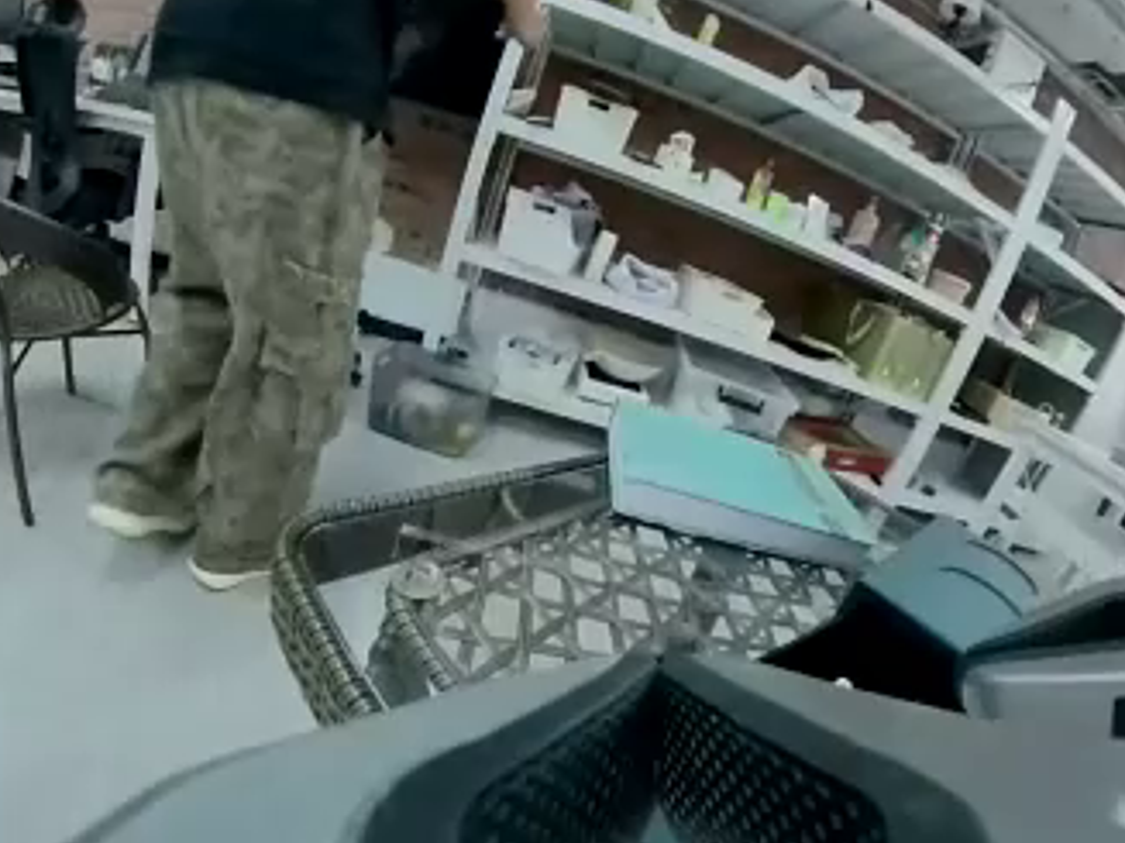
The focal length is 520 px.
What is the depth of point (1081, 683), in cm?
12.6
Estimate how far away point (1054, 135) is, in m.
1.630
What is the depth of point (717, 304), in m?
1.808
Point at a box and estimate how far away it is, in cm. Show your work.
Location: (717, 390)
Endpoints: (675, 373), (792, 414)
Span in the image = √((792 − 675)² + (414 − 373)²) = 124 px
True span ≈ 43.4 cm
Depth = focal length × true span ÷ span in the image = 520 × 43.4 ÷ 124 = 182.0 cm
